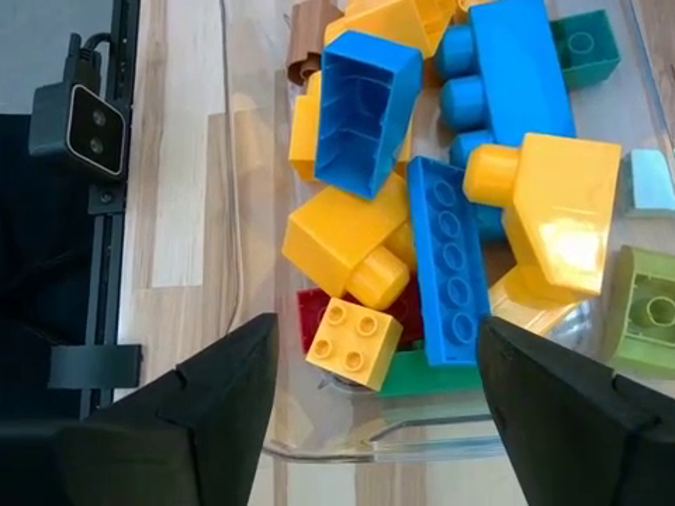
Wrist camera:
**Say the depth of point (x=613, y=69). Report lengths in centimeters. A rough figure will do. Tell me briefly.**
Relative to the camera, point (x=613, y=69) sits at a depth of 25 cm.

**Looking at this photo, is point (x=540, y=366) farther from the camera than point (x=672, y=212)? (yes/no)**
No

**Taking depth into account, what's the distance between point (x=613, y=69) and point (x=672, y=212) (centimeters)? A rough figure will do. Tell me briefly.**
Between point (x=613, y=69) and point (x=672, y=212), the distance is 8 cm.

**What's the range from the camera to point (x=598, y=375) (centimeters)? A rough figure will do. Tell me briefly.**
Point (x=598, y=375) is at a depth of 7 cm.

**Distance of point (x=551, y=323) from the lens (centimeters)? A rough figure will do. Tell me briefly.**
The depth of point (x=551, y=323) is 21 cm.

